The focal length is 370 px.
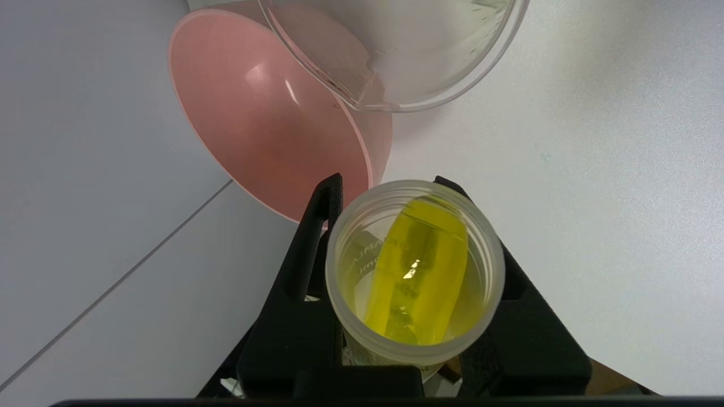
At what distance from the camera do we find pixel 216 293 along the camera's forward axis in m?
0.525

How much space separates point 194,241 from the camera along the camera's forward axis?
1.406 ft

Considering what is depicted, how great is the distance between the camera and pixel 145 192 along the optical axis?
1.090 feet

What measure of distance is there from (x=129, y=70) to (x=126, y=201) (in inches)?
4.48

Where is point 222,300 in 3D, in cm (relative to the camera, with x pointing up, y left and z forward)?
(-14.7, 21.0, 55.1)

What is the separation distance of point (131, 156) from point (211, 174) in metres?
0.102

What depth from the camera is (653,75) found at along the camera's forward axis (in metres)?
0.163

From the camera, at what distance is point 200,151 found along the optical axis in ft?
1.216

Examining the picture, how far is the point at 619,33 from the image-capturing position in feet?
0.521

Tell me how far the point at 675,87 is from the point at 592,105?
3.2 centimetres

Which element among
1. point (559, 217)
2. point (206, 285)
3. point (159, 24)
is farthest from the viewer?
point (206, 285)

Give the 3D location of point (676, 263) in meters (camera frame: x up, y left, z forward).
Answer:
(-0.036, -0.189, 0.220)

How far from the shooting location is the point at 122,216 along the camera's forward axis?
32.1 cm

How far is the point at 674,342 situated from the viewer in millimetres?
264

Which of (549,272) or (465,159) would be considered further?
(549,272)

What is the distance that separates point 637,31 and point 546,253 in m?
0.159

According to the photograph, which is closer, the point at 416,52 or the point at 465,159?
the point at 416,52

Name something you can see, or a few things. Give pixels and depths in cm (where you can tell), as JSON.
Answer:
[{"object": "beaker", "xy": [397, 50]}, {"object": "bowl", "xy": [265, 130], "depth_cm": 28.2}]
